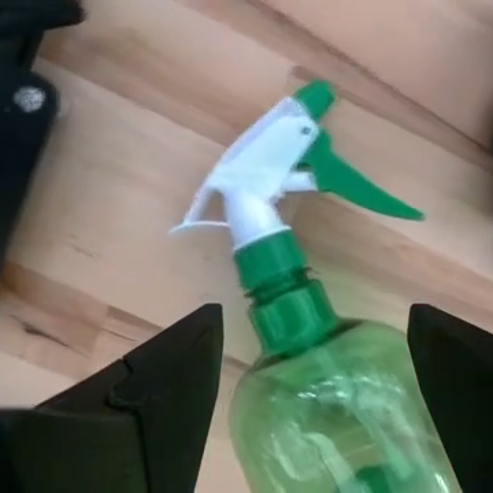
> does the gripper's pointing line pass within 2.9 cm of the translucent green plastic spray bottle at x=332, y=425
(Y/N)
N
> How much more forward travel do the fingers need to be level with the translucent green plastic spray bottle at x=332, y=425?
The translucent green plastic spray bottle at x=332, y=425: 3.2 cm.
